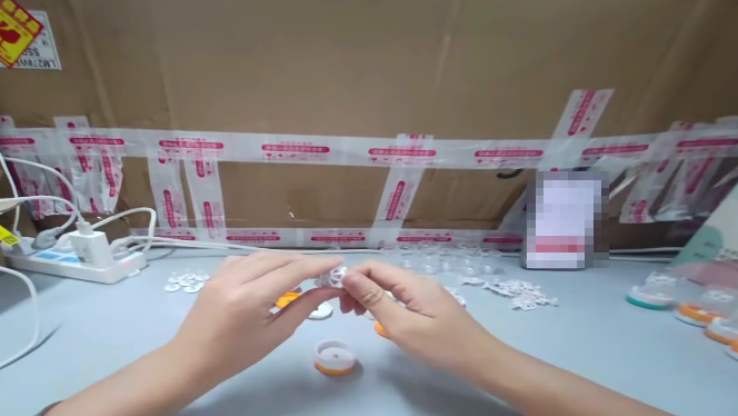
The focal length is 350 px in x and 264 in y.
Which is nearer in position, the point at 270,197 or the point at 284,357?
the point at 284,357

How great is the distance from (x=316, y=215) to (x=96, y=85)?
1.132ft

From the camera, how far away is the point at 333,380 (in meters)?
0.245

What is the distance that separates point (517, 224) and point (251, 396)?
502 millimetres

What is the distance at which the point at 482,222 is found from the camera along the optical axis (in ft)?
1.939

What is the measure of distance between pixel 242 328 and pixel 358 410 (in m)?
0.124

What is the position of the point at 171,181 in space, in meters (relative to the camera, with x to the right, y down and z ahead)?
(-0.268, -0.054, 0.452)

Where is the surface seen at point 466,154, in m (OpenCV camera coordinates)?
(0.115, -0.084, 0.508)

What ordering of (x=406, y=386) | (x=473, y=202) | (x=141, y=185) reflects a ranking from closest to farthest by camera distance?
(x=406, y=386)
(x=141, y=185)
(x=473, y=202)

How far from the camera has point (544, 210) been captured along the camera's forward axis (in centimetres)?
54.3

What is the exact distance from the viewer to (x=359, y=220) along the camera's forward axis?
0.545 meters

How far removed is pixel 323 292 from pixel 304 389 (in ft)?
0.344

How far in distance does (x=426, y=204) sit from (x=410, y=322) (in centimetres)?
36.0

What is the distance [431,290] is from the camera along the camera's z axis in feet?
0.709

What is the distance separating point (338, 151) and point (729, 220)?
0.485 m

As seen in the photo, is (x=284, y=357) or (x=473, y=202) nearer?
(x=284, y=357)

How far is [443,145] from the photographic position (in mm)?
497

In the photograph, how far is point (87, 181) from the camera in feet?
1.444

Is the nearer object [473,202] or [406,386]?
[406,386]

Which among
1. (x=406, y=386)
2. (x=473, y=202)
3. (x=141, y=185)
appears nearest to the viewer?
(x=406, y=386)

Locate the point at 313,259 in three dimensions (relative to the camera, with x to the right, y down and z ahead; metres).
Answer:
(-0.034, 0.042, 0.214)

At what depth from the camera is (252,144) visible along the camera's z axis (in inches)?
17.64

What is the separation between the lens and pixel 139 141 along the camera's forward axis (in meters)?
0.425
